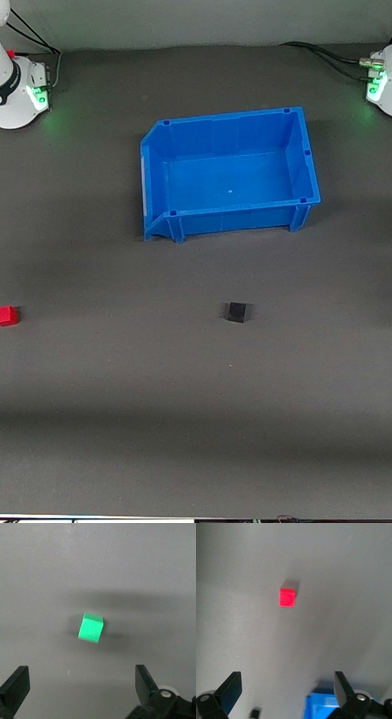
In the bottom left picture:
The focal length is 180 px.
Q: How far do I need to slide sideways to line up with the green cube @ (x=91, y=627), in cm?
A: right 0.6
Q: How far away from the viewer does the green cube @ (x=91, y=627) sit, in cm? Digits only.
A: 29.6
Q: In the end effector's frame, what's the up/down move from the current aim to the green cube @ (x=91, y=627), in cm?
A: up 1.9
